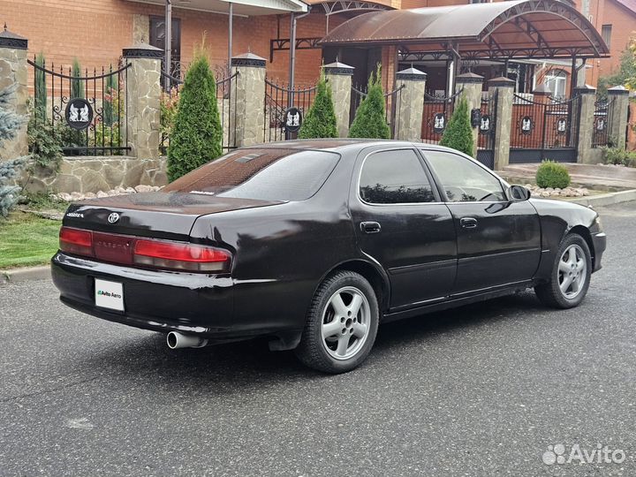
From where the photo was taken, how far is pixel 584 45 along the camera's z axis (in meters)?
25.4

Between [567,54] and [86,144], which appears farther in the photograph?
[567,54]

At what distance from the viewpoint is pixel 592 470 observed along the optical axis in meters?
3.96

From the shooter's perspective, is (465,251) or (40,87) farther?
(40,87)

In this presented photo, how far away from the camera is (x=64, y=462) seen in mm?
3914

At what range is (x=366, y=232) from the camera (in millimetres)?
5492

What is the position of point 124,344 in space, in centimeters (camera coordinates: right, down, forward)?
(-139, 77, 599)

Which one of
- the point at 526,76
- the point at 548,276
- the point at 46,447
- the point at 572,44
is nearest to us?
the point at 46,447

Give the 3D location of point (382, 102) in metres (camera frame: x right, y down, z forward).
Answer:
(1.28, -2.73, 16.62)

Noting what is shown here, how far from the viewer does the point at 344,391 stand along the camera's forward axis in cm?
501

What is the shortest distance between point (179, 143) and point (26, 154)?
2.29m

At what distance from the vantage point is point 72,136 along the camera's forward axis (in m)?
13.4

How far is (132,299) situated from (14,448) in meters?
1.14

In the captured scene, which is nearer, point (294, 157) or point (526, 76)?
point (294, 157)

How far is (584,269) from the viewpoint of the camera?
24.6 feet

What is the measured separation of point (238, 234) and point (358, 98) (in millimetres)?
22060

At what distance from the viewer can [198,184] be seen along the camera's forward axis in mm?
5922

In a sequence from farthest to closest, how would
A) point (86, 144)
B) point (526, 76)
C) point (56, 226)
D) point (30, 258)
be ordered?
point (526, 76)
point (86, 144)
point (56, 226)
point (30, 258)

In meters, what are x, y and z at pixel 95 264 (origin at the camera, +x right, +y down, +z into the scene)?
(-1.39, 0.16, 5.20)

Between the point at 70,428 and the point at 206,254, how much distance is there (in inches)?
46.5

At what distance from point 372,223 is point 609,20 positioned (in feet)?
142

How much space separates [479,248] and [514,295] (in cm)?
181

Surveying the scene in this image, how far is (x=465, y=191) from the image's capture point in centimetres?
649
